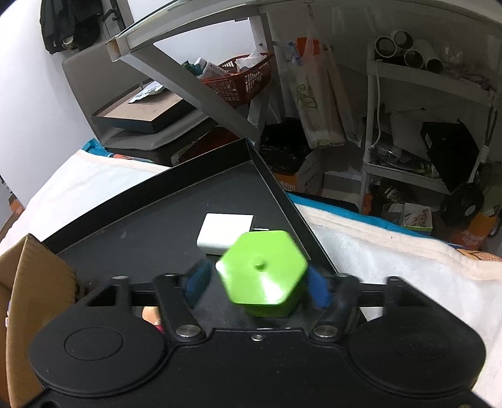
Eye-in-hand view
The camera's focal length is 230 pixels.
distance from the lime-green hexagonal plastic box at pixel (x=262, y=269) to the white charger at pixel (x=220, y=231)? -> about 7.4 cm
How broad is the lime-green hexagonal plastic box? -> about 5.3 cm
What's the depth of the white charger in this frame? -> about 19.9 cm
